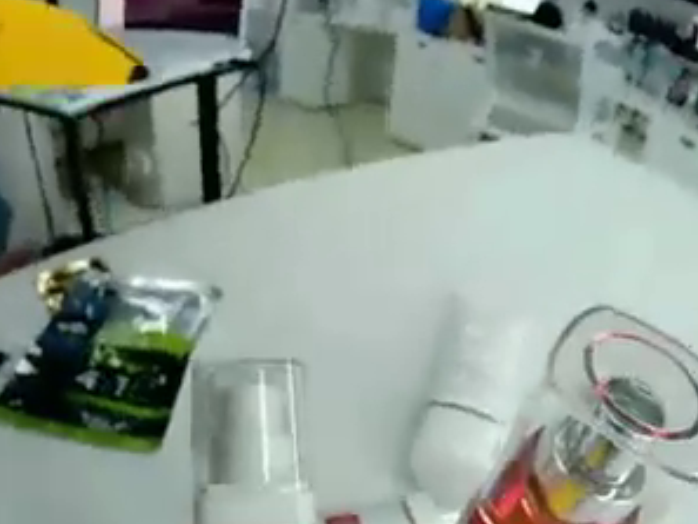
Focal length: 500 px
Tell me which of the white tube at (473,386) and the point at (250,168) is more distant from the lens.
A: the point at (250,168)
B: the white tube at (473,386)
A

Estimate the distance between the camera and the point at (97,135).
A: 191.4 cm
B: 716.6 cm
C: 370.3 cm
A

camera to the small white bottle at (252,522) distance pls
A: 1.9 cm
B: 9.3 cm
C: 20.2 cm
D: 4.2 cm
B

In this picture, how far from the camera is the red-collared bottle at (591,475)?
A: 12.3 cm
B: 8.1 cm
B

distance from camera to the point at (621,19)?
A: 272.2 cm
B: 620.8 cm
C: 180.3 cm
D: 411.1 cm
D

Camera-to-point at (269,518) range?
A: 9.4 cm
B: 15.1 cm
A

